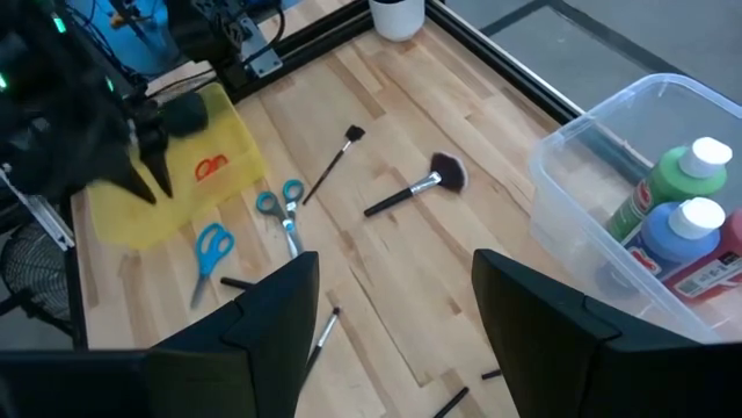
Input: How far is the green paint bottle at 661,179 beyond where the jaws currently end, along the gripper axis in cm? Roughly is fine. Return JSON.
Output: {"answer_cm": 23}
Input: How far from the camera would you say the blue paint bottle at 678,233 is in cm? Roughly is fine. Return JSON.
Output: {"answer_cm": 30}
